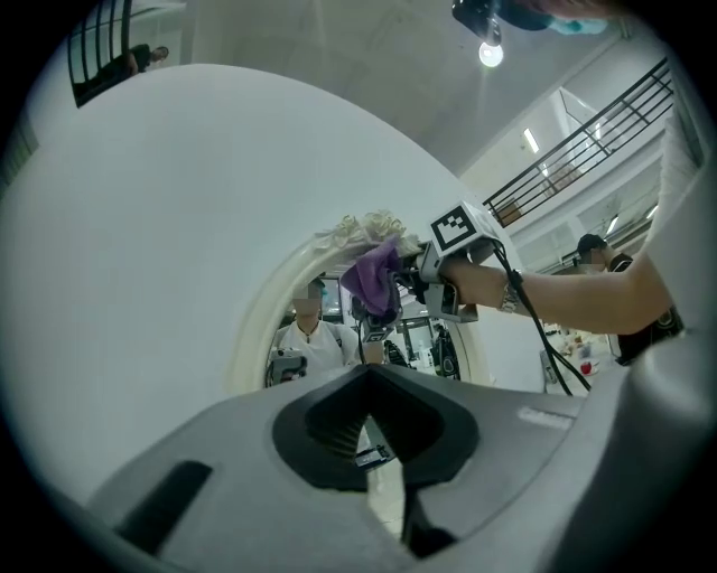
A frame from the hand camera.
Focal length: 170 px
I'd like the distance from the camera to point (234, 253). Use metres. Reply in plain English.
Seen from the camera, point (234, 253) lies at a depth of 0.219 m.
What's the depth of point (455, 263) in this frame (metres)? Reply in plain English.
In this image, the depth of point (455, 263) is roughly 0.220 m.
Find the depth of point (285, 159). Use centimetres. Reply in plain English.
From the lens, point (285, 159) is about 34.1 cm away.
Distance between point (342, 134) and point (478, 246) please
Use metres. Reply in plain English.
Taking depth into account, point (342, 134) and point (478, 246) are 0.667 m apart.
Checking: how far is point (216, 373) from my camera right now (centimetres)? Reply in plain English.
Point (216, 373) is at a depth of 15.5 cm.
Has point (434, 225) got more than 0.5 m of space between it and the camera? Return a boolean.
false
